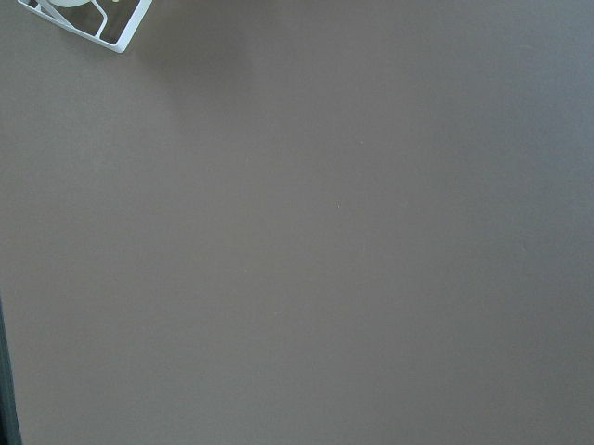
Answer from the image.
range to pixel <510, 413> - 36.2 centimeters
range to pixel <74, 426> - 39.9 centimeters
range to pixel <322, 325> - 38.7 centimeters
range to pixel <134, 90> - 43.6 centimeters
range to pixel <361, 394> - 37.6 centimeters
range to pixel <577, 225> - 37.5 centimeters
